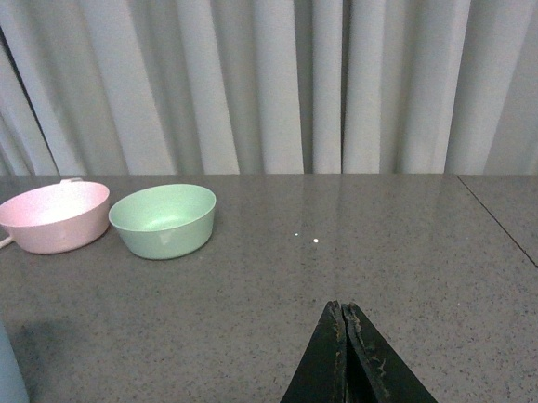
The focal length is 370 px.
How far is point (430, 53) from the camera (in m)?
0.517
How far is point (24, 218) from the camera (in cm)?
44.5
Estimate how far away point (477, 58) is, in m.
0.531
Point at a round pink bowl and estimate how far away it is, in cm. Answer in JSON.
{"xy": [54, 231], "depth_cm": 39.6}
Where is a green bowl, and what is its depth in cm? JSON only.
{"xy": [168, 214], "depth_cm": 47.8}
